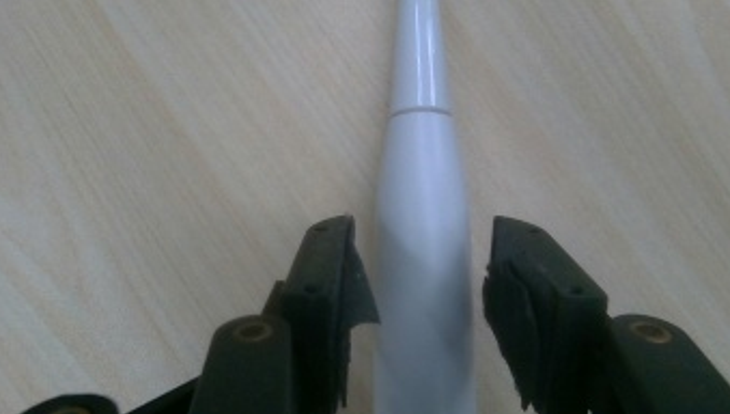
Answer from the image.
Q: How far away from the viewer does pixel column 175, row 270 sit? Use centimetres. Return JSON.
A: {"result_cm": 13.1}
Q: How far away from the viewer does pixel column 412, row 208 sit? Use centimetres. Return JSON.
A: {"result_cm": 9.1}
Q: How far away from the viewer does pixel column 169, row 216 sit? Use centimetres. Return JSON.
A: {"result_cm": 13.2}
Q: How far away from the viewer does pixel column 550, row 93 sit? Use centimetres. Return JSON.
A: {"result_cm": 13.6}
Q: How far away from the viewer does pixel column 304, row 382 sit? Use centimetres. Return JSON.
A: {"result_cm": 7.1}
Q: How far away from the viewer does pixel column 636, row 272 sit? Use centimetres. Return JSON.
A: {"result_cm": 13.2}
